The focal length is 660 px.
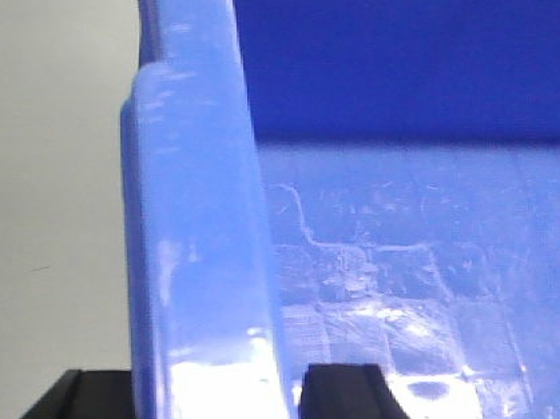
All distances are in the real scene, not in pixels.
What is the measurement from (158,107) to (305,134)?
0.218m

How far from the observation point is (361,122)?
316 mm

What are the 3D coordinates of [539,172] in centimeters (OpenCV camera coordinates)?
(12.9, -1.8, 35.2)

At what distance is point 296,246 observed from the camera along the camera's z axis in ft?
0.987

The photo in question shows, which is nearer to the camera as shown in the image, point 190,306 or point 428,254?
point 190,306

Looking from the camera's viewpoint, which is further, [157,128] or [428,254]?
[428,254]

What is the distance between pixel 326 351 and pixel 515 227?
0.396ft

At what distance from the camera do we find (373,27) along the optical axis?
0.261 m

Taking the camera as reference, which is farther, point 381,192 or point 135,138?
point 381,192

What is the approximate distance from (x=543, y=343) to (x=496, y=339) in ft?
0.074

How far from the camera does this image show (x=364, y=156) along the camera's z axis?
32.8 cm

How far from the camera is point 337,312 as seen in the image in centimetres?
29.1

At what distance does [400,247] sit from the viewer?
31.2 centimetres

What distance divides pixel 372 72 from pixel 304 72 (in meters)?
0.030

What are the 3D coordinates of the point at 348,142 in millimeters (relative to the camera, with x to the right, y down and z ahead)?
(33, -33, 327)

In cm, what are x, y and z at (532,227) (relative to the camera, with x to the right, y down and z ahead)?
(12.2, 0.9, 33.8)

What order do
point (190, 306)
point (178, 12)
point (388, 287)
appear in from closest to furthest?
point (190, 306) < point (178, 12) < point (388, 287)

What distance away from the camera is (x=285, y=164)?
1.044ft

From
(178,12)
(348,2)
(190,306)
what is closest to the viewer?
(190,306)

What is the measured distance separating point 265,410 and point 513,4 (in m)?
0.225

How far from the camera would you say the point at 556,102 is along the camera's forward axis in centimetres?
33.5

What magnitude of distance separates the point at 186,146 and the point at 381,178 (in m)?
0.232

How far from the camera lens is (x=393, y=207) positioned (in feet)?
1.045
